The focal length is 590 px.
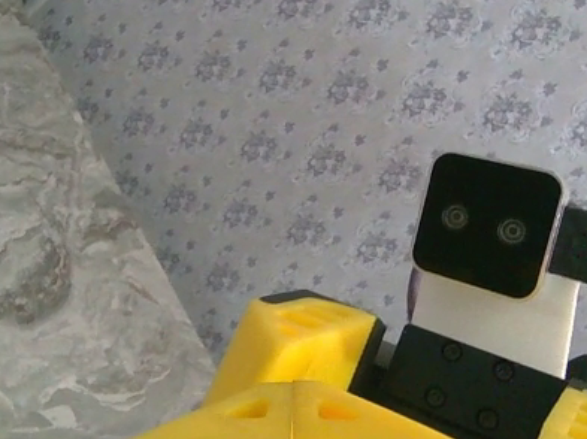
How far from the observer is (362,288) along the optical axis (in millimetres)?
667

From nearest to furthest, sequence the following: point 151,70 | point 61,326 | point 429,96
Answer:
point 61,326
point 429,96
point 151,70

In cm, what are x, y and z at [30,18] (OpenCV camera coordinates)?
(-36.6, -27.9, 78.6)

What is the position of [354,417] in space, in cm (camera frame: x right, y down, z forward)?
(0.8, 2.6, 7.9)

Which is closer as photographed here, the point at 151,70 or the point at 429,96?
the point at 429,96

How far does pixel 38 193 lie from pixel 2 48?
0.19 m

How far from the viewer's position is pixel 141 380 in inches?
23.24

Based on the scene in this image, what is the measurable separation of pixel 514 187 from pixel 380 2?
1.702 ft

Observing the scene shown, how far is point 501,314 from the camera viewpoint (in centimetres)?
16.7

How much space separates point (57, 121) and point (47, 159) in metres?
0.07

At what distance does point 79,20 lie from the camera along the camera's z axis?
756 mm

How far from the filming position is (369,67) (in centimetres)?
63.7

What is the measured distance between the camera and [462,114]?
2.006 feet

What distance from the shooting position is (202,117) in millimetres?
711

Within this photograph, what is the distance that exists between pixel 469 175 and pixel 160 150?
2.023 ft

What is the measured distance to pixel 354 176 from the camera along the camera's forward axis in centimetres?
65.6

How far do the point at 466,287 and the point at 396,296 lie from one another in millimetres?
494

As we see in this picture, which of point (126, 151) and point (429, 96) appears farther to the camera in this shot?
point (126, 151)

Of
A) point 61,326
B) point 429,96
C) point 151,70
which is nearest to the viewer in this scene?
point 61,326

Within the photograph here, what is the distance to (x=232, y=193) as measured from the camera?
0.71m

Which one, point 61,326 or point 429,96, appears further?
point 429,96

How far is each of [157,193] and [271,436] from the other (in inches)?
27.35

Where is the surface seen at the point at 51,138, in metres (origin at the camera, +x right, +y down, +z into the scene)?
(-0.274, -0.092, 0.648)
